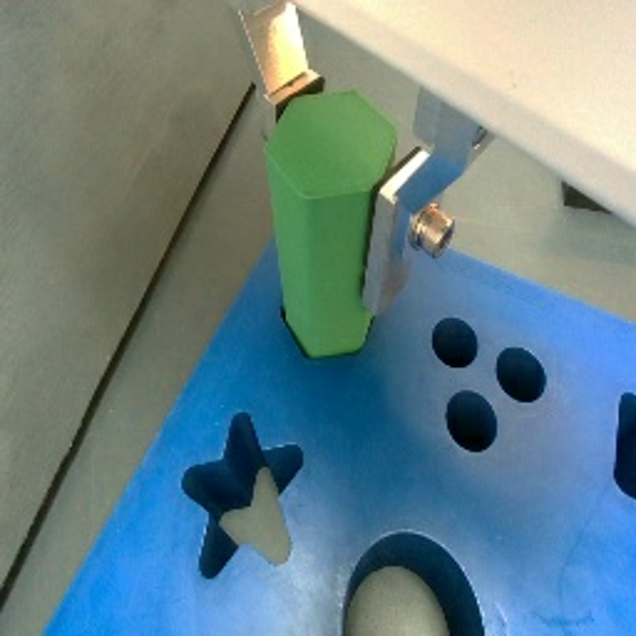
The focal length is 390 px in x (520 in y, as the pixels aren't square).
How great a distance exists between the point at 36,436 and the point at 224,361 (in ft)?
0.35

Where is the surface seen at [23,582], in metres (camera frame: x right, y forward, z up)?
(-0.137, 0.184, -0.094)

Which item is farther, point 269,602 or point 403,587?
point 403,587

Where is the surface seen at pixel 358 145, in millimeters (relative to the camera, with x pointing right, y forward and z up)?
(15, 121, 41)

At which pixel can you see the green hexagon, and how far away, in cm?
[331, 224], 12.0 cm

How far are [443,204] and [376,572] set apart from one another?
0.19 metres

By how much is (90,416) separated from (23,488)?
0.04m

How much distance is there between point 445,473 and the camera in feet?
0.46

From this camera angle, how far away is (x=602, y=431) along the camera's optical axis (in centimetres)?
14.2

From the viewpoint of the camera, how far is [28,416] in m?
0.20

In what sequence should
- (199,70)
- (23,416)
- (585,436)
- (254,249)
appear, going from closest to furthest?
(585,436) → (23,416) → (254,249) → (199,70)

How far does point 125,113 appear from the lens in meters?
0.26

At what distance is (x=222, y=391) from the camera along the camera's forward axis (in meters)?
0.17

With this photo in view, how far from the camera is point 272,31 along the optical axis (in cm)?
12.9

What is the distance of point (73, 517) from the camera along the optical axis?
0.640 feet

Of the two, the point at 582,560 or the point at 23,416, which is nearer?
the point at 582,560

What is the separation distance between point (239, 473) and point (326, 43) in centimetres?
32.7

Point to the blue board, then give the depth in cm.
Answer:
[535,473], 13.8 cm

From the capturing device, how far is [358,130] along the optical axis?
0.408 feet
